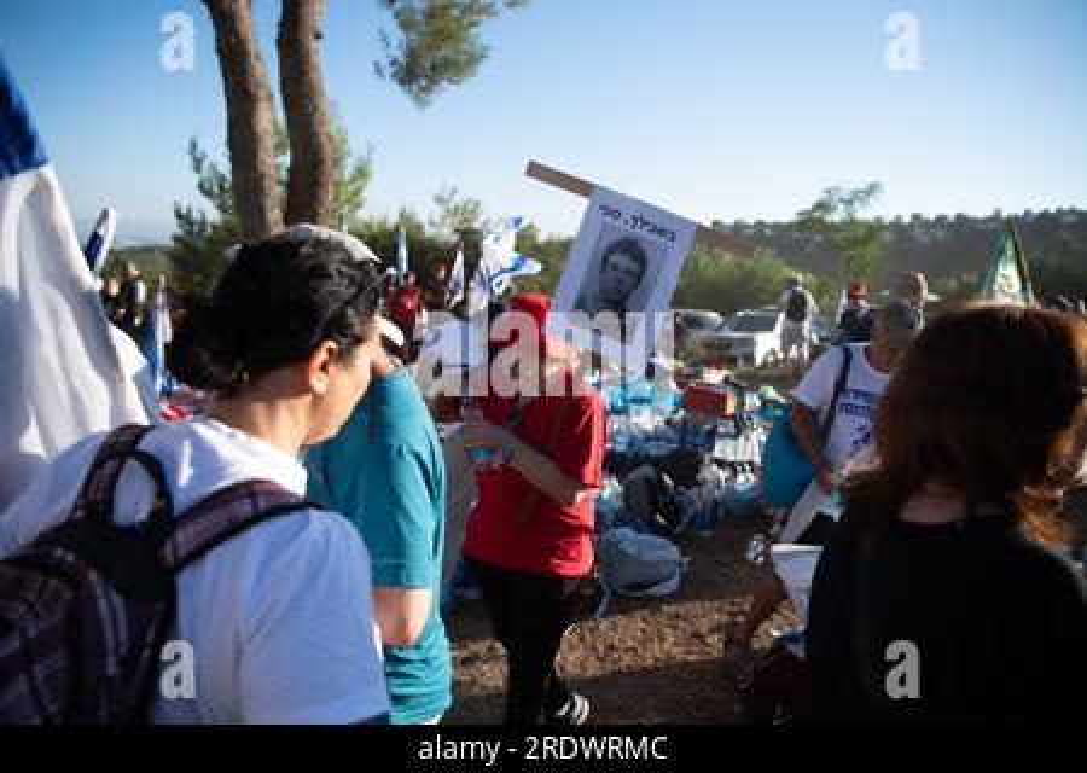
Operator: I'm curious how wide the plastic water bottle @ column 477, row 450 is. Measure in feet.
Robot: 0.3 ft
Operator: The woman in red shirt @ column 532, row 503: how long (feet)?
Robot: 4.5 ft
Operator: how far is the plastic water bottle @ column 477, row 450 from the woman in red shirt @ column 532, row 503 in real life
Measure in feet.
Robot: 0.8 ft
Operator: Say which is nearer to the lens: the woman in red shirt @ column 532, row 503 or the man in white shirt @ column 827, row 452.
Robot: the woman in red shirt
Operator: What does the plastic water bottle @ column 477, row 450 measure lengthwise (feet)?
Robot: 0.8 ft
